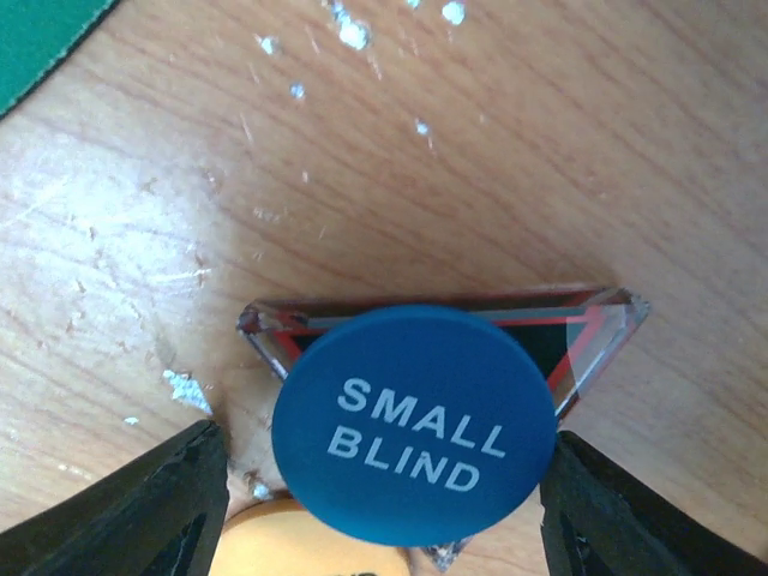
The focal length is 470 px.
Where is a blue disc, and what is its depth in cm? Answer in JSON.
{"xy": [414, 425], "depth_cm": 7.9}
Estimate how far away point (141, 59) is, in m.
0.070
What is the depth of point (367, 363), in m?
0.075
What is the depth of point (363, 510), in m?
0.085
